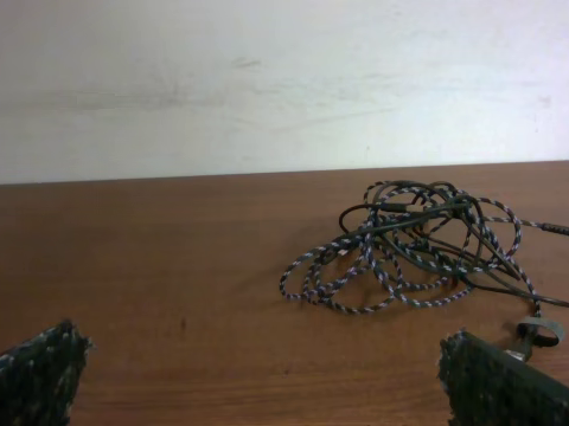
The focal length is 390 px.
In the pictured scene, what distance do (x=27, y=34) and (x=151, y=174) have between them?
0.25m

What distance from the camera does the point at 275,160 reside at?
0.63 metres

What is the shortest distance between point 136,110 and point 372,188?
37.3 cm

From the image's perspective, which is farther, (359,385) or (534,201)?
(534,201)

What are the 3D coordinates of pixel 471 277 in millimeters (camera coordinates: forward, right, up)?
(395, 189, -65)

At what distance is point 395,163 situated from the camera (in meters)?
0.64

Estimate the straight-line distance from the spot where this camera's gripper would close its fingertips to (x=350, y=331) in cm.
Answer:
25.6

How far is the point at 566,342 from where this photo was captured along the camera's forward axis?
0.32 meters

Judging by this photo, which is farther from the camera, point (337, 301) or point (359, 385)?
point (337, 301)

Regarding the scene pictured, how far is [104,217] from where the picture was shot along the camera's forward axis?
0.52 meters

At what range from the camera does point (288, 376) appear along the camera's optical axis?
29.5cm

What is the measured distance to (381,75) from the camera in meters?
0.57

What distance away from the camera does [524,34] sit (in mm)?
550

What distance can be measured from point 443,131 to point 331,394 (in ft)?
1.56

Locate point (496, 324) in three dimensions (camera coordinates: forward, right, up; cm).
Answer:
(33.8, 18.3, -9.7)

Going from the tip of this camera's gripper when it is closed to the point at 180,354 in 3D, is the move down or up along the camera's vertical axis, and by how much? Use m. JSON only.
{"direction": "down", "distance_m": 0.084}

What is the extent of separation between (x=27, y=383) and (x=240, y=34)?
1.773ft

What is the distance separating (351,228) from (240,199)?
170 millimetres

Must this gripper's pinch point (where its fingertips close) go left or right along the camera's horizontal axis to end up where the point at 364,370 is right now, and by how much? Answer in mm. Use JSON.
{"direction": "right", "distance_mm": 66}

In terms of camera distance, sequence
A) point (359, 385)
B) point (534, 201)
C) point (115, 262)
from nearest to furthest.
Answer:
point (359, 385)
point (115, 262)
point (534, 201)

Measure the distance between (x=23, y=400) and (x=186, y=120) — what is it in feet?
1.82

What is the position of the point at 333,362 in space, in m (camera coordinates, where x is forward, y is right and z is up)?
(0.306, 0.039, -0.119)

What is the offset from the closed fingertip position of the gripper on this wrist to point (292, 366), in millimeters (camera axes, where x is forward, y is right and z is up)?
(208, 10, -87)

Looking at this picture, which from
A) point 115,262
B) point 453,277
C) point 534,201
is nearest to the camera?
point 453,277

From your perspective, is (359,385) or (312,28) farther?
(312,28)

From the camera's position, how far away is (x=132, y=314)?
1.167 feet

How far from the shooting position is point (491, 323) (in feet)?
1.11
